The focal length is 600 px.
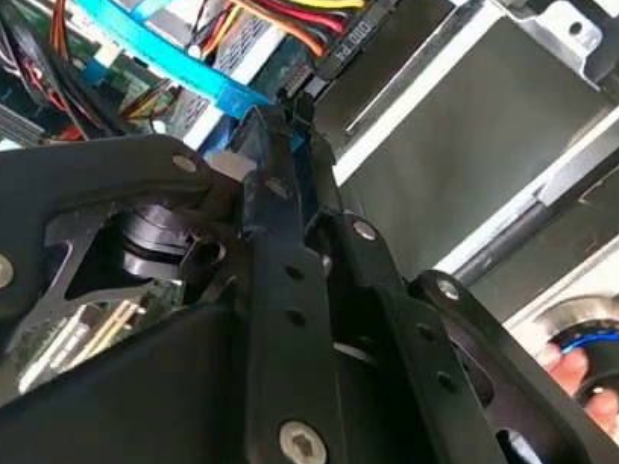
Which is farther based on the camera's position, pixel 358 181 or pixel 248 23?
pixel 358 181

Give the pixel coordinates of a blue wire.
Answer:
(157, 32)

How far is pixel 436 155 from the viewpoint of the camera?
0.257m

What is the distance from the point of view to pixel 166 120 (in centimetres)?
25.7

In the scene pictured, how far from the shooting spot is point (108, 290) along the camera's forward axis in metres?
0.104

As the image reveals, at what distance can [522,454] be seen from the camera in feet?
0.343

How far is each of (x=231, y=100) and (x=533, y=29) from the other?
0.089 meters

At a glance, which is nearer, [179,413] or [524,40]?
[179,413]

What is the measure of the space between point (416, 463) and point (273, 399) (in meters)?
0.022

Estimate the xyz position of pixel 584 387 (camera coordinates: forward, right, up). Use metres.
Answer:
(0.408, 0.172, -0.097)

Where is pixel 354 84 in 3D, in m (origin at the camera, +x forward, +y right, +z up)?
(0.162, 0.012, 0.040)

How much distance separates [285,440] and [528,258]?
12.7cm

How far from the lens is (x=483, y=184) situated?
0.223 m

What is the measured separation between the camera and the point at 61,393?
6.3cm

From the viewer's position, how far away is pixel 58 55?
0.768 ft

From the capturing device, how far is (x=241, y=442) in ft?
0.206

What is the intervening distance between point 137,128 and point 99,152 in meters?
0.159

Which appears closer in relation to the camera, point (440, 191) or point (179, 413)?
point (179, 413)
